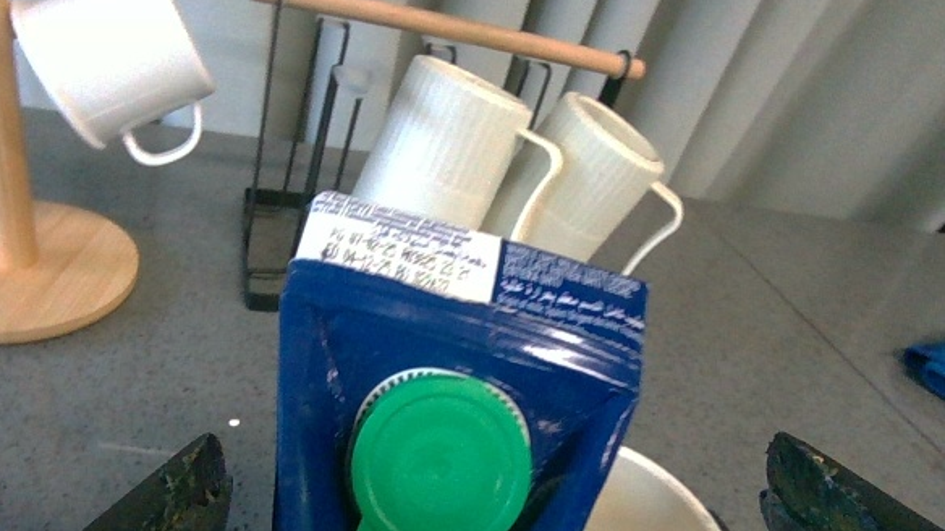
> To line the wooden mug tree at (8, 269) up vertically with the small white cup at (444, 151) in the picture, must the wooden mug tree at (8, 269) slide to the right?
Yes.
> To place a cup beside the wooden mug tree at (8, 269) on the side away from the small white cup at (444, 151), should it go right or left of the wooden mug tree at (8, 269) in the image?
Left.
